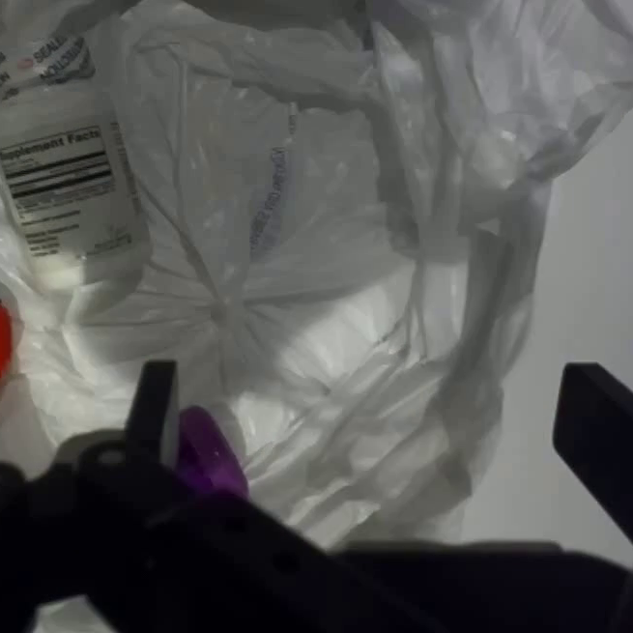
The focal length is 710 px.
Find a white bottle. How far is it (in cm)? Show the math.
Pixel: (51, 129)
Endpoints: (28, 48), (95, 280)
Apparent span = sqrt((95 - 28)^2 + (280 - 48)^2) = 241 px
Real span: about 8.0 cm
Depth = focal length * real span / apparent span = 710 * 8.0 / 241 = 23.6 cm
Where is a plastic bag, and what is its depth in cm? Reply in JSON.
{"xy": [360, 93], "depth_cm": 30.5}
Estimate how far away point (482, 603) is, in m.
0.086
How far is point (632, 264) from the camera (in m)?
0.380
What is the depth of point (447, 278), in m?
0.320
